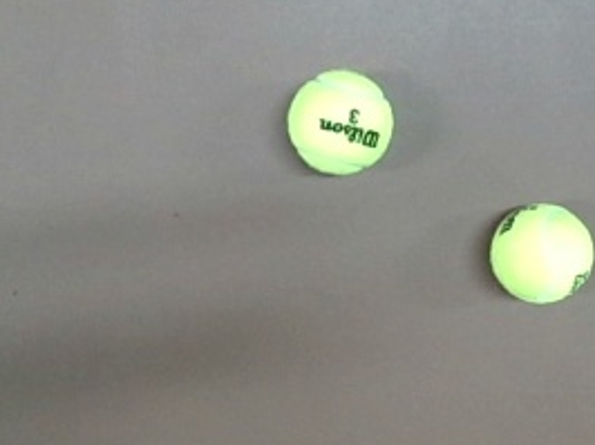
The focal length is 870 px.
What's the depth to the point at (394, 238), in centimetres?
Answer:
62.1 centimeters.
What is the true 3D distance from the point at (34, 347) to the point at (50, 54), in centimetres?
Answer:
Approximately 21.2 centimeters.
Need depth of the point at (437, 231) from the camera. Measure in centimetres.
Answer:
Depth: 62.0 centimeters.
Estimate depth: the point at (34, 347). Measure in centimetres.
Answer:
It's about 64.4 centimeters away.
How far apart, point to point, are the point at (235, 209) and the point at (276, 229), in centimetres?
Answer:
approx 3.2 centimeters
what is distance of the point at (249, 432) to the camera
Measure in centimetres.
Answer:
Somewhere near 65.1 centimeters.
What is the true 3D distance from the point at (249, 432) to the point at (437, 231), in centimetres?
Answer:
Roughly 20.4 centimeters in a straight line.
